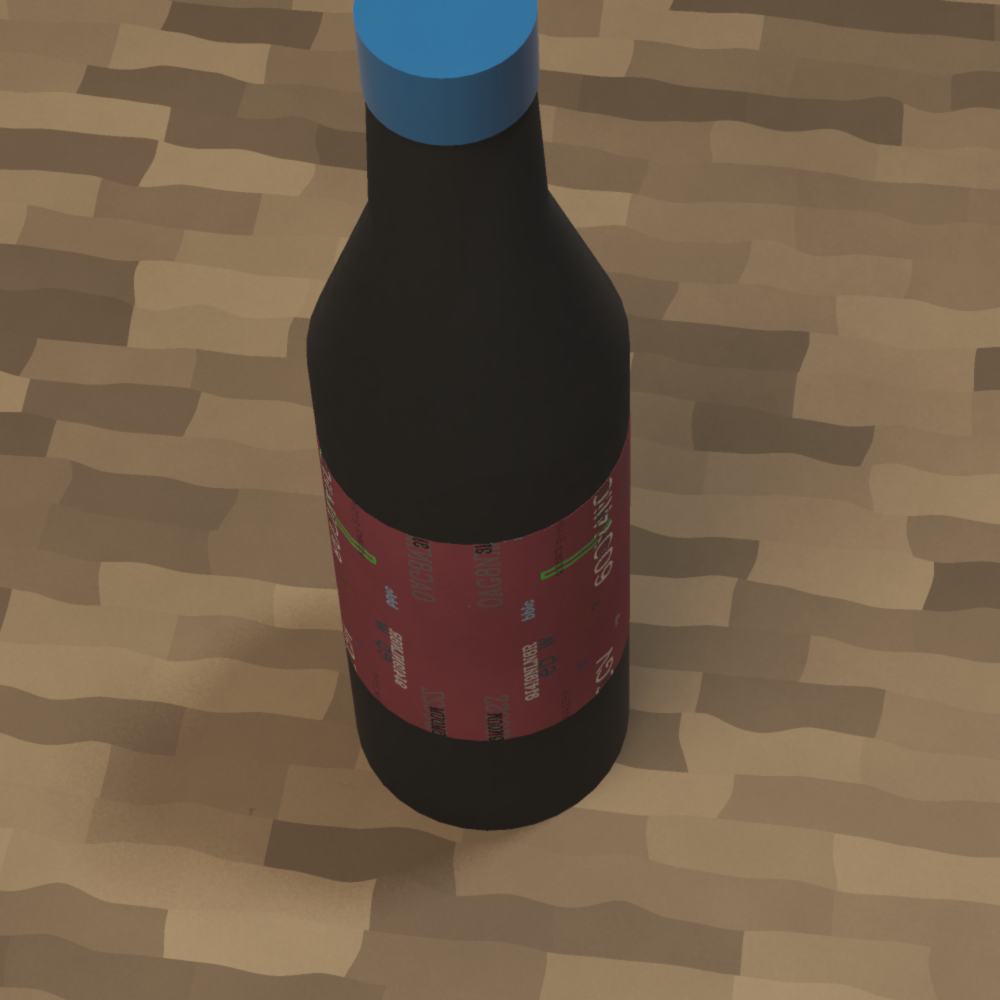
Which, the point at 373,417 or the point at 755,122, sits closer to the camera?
the point at 373,417

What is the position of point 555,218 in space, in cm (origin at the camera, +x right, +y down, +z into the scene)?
(1.0, -5.0, 59.5)

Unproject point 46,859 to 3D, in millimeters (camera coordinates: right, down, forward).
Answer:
(-97, 77, 725)

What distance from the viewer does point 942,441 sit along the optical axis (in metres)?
0.78

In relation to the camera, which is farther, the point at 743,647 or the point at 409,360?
the point at 743,647

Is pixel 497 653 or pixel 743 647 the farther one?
pixel 743 647

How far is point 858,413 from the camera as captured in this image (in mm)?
782

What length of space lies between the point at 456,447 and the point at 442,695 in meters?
0.09

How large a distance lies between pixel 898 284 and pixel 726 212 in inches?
1.80

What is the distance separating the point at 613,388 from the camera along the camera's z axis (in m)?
0.62

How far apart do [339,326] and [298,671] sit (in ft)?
0.52

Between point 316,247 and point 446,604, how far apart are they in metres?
0.19

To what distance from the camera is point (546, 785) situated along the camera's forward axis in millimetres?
714

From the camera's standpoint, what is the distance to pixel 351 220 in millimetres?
817

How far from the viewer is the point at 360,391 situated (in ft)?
2.00

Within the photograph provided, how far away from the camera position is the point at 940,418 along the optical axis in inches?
30.71

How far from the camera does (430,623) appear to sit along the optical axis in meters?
0.66

